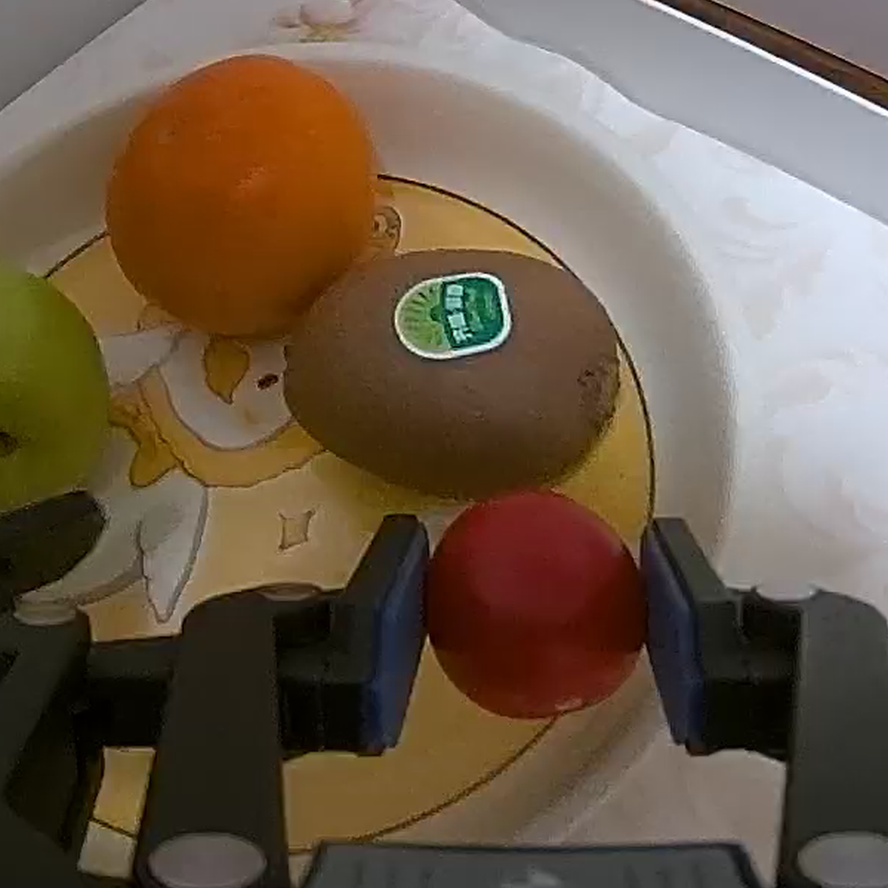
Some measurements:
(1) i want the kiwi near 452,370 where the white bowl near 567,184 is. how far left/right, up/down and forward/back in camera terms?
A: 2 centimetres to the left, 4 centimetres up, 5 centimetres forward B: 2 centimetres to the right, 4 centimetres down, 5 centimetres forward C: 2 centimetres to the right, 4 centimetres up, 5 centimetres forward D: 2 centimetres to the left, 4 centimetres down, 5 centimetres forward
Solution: C
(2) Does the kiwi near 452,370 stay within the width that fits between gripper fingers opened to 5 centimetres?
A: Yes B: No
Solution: B
